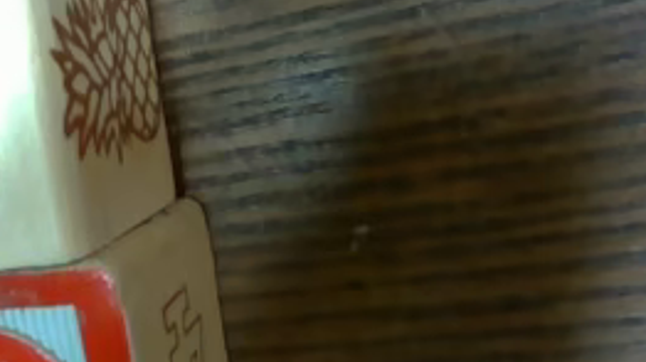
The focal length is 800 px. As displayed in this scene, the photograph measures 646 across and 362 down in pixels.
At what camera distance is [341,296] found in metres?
0.093

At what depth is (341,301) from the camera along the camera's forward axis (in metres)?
0.093

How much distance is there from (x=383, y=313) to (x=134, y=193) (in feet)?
0.108

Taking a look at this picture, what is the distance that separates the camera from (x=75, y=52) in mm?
66

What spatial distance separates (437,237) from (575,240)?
0.044 ft

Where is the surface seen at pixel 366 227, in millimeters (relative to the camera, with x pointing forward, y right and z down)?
(91, 4, 5)

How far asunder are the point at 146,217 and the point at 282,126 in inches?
0.78

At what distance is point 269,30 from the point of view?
8.9cm

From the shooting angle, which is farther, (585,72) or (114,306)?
(585,72)

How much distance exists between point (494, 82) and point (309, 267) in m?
0.027

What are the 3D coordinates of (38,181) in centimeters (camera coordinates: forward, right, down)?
(6.2, -2.3, 0.0)

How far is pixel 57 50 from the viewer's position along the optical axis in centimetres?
6.3

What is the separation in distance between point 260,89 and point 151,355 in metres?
0.034

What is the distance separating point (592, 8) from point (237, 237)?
1.66 inches

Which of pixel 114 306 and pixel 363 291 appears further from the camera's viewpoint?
pixel 363 291

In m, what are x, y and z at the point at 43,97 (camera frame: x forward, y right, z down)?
(0.061, -0.022, -0.007)

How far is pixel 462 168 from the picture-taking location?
0.293ft

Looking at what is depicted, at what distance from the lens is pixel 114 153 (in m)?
0.073

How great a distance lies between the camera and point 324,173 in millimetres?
91

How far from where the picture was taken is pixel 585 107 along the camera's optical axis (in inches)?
3.44
